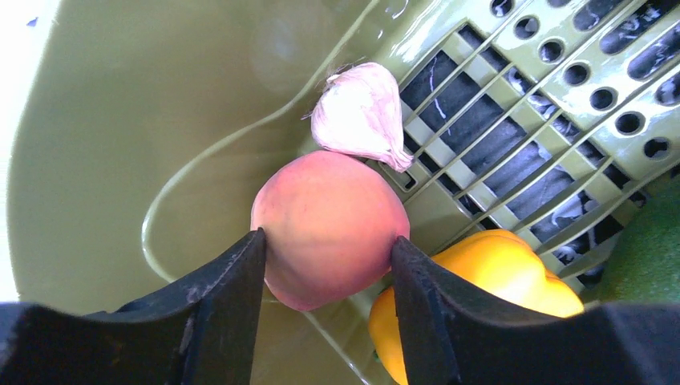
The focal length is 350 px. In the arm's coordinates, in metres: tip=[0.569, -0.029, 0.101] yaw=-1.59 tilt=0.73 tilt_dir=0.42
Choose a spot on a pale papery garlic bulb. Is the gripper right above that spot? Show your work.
Pale papery garlic bulb: at (358, 130)
Where the gripper would land: (329, 239)
Error right in the picture: about 0.007 m
Error up in the picture: about 0.045 m
Picture right, in the arm's axes = (cos(yaw), sin(yaw)) = (cos(-1.59), sin(-1.59)) = (-0.019, -1.000)
Picture up, in the arm's axes = (-sin(yaw), cos(yaw)) = (1.000, -0.019)
Move = error right * picture right + error up * picture up = 0.007 * (-0.019, -1.000) + 0.045 * (1.000, -0.019) = (0.045, -0.008) m
New position = tip + move = (0.569, -0.029) + (0.045, -0.008) = (0.614, -0.037) m
Distance to move = sqrt(0.045^2 + (-0.008)^2) = 0.046 m
Lined up (within 0.02 m)? 0.046 >= 0.02, so no
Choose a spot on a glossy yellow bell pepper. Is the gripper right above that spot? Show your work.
Glossy yellow bell pepper: at (491, 258)
Where the gripper would land: (329, 239)
Error right in the picture: about 0.065 m
Error up in the picture: about -0.003 m
Picture right, in the arm's axes = (cos(yaw), sin(yaw)) = (cos(-1.59), sin(-1.59)) = (-0.019, -1.000)
Picture up, in the arm's axes = (-sin(yaw), cos(yaw)) = (1.000, -0.019)
Move = error right * picture right + error up * picture up = 0.065 * (-0.019, -1.000) + (-0.003) * (1.000, -0.019) = (-0.004, -0.065) m
New position = tip + move = (0.569, -0.029) + (-0.004, -0.065) = (0.565, -0.094) m
Distance to move = sqrt((-0.004)^2 + (-0.065)^2) = 0.065 m
Lined up (within 0.02 m)? 0.065 >= 0.02, so no
